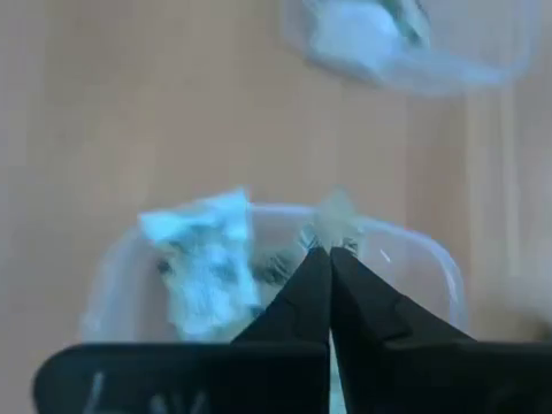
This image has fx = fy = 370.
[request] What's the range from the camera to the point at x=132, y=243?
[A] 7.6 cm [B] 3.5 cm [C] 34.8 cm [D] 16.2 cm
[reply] [D] 16.2 cm
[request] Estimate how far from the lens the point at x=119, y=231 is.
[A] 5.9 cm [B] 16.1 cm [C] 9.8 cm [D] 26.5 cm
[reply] [B] 16.1 cm
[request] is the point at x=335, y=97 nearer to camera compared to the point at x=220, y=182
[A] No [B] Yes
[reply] [A] No
